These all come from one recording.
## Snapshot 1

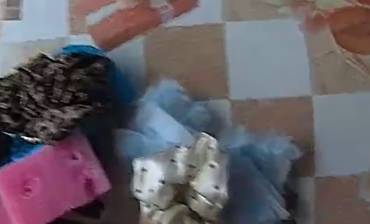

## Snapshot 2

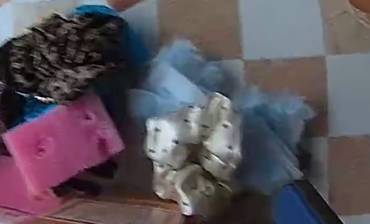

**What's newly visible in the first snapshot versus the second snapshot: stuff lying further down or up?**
up

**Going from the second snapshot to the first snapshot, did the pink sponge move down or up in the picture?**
down

